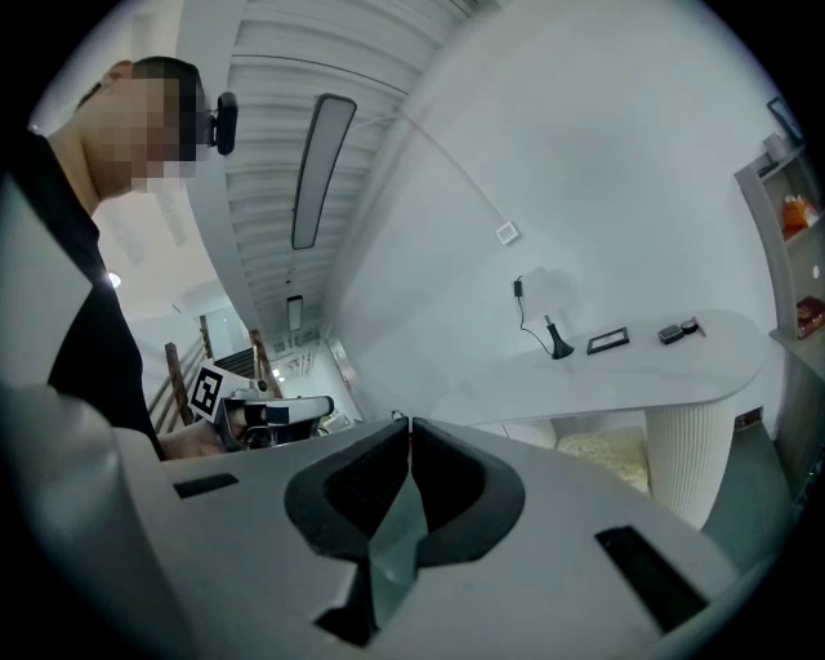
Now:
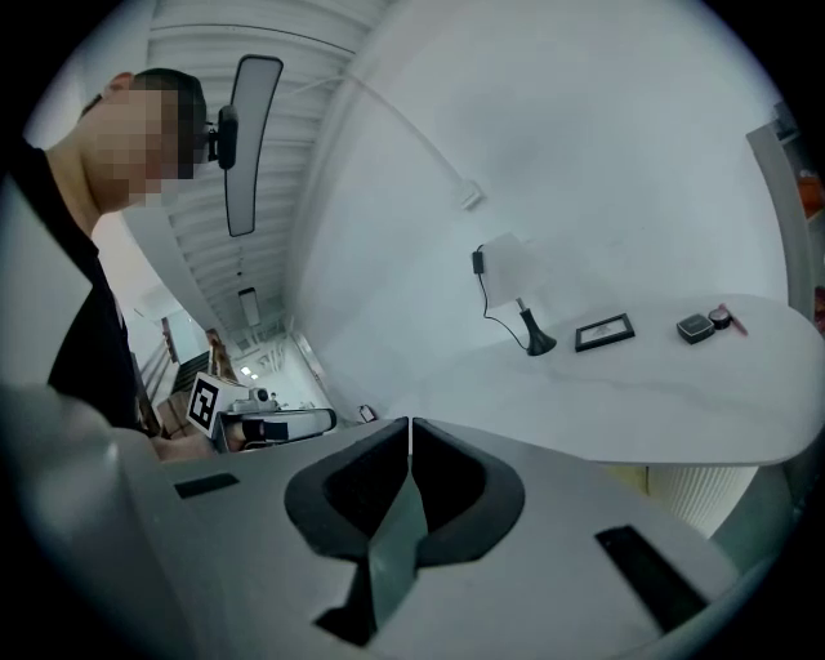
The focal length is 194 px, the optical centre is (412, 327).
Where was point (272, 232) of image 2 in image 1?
[325, 247]
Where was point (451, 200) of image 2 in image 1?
[494, 236]
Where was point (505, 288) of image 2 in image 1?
[537, 307]
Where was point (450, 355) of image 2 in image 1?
[486, 362]
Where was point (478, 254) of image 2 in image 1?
[518, 282]
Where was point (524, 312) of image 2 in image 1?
[549, 326]
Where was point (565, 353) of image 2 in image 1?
[579, 356]
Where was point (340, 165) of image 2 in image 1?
[396, 196]
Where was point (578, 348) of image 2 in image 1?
[589, 352]
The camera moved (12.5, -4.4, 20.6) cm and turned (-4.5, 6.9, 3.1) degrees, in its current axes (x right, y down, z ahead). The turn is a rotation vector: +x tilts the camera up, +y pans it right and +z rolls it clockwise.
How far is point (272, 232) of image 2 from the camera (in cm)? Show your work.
Same point in image 1: (325, 247)
Lens distortion: too large to triangulate
Depth by eye ≈ 173.9 cm
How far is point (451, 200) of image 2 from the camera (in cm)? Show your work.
Same point in image 1: (494, 236)
Lens distortion: too large to triangulate
Depth by eye ≈ 69.1 cm
